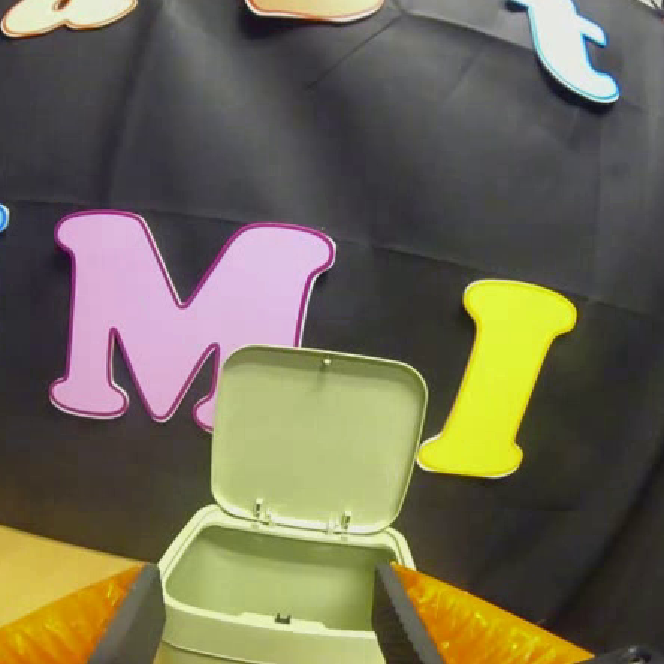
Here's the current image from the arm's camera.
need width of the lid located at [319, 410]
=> 192mm
